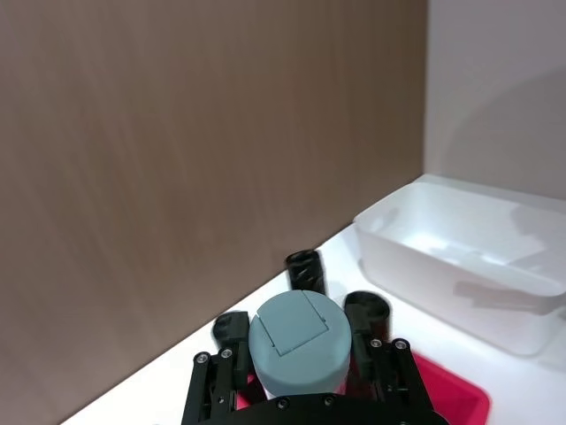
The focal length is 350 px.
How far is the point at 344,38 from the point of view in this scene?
62.5cm

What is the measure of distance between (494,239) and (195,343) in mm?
532

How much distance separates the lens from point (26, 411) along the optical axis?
1.407 feet

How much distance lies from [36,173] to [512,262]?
2.296 feet

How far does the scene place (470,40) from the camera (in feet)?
2.405

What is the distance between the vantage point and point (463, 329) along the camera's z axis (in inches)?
19.34

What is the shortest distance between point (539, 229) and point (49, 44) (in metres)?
0.692

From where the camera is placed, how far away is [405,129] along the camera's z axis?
837mm

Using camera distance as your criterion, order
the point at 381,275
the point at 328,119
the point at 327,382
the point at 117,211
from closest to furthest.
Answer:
the point at 327,382 → the point at 117,211 → the point at 381,275 → the point at 328,119

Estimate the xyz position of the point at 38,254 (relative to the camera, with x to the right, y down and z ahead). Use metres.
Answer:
(-0.282, 0.054, 0.396)

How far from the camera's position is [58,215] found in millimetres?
400

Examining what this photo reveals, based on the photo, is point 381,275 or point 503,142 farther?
point 503,142

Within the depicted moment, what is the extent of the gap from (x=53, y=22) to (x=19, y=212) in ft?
0.665

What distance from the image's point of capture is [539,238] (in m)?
0.540

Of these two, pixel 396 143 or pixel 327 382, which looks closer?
pixel 327 382

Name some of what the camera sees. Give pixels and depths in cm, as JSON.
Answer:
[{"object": "pale blue-grey lid", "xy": [298, 340], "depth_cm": 16.9}]

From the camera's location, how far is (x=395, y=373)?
15.4 cm

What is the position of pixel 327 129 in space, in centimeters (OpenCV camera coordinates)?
(8.2, -14.8, 66.2)
